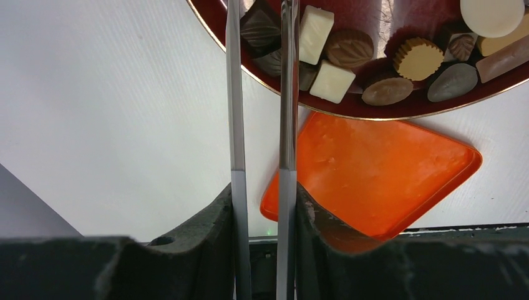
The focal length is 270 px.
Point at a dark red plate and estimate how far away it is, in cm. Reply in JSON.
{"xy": [395, 20], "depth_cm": 19.0}
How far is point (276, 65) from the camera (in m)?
0.192
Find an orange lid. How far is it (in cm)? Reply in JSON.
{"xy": [380, 169], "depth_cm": 28.8}
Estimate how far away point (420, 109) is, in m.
0.215
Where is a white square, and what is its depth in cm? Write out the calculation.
Position in the image: (335, 78)
Edge pixels: (326, 99), (339, 67)
Apparent size = sqrt((339 - 326)^2 + (99 - 67)^2) = 35 px
Physical size: about 2.6 cm
Distance = focal length * physical size / apparent size = 270 * 2.6 / 35 = 20.1 cm
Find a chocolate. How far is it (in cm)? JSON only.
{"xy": [452, 81], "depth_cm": 20.0}
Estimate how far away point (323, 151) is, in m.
0.276
